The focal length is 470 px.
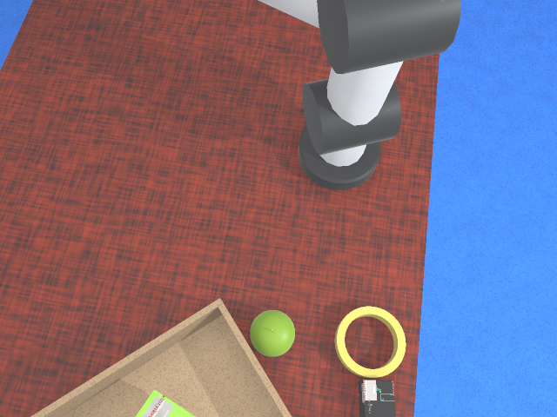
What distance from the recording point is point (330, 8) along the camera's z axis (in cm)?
47.0

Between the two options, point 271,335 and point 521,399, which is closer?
point 271,335

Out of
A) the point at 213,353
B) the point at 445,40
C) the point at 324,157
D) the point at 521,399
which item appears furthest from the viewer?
the point at 521,399

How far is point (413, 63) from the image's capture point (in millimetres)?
872

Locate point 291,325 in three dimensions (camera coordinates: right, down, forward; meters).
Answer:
(0.019, 0.164, 0.661)

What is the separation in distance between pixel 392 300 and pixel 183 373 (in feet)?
1.076

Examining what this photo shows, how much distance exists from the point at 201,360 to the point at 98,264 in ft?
0.723

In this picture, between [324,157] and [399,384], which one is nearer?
[399,384]

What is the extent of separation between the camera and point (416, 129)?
0.823m

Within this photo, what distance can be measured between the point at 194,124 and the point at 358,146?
0.301 m

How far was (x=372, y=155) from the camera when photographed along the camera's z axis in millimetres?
765

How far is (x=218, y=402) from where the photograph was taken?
662 mm

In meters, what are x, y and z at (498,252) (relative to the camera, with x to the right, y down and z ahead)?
(0.707, 0.141, 1.518)

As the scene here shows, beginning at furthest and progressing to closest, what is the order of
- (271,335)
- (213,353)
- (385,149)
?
(385,149) → (213,353) → (271,335)

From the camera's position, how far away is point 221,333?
69.5 cm

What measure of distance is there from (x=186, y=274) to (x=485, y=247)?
44.69 inches

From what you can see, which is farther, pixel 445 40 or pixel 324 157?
pixel 324 157

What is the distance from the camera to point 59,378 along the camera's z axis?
2.210ft

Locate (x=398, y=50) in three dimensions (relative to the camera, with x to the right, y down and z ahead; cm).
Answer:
(11.7, -15.5, 46.2)

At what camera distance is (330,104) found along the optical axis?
62.3 cm

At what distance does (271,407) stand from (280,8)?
536 mm

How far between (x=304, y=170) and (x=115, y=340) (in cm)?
39.3

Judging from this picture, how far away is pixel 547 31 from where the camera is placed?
1835 millimetres
